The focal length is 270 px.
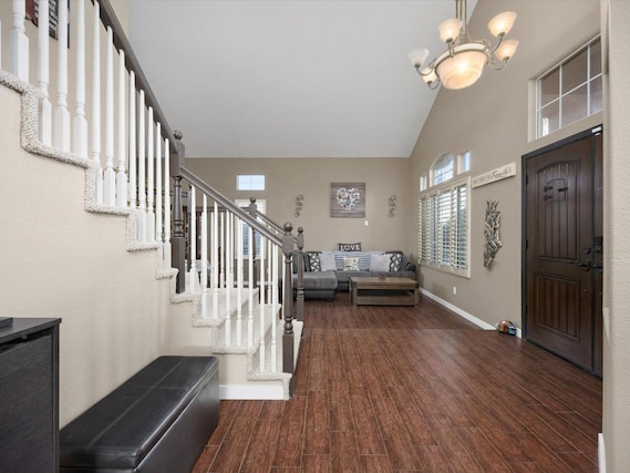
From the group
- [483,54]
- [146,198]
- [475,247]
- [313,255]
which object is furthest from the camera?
[313,255]

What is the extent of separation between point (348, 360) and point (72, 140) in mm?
2538

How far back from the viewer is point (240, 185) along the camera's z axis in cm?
706

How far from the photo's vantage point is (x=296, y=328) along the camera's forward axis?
2.92 m

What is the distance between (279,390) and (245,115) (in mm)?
5486

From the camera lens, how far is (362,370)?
2.38 metres

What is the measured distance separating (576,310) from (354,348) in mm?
2078

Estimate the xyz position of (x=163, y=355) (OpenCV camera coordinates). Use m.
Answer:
(-0.99, 0.78, 1.80)

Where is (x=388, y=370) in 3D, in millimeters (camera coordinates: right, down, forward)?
(645, 1178, 2378)

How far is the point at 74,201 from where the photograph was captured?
1.17m

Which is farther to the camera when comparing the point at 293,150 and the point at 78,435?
the point at 293,150

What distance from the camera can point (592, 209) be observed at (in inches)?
89.5

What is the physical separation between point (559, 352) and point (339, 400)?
7.49ft

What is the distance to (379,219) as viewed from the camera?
6981 millimetres

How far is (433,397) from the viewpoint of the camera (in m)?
1.98

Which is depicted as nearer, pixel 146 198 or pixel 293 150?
pixel 146 198

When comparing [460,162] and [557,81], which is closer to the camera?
[557,81]

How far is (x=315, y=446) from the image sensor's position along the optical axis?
5.04ft

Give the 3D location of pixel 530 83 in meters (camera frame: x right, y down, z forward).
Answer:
(2.36, -1.67, 2.93)

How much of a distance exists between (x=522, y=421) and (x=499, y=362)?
871 mm

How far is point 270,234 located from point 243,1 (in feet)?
13.4

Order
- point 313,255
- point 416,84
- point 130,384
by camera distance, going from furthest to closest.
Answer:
point 313,255, point 416,84, point 130,384

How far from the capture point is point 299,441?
5.17 ft
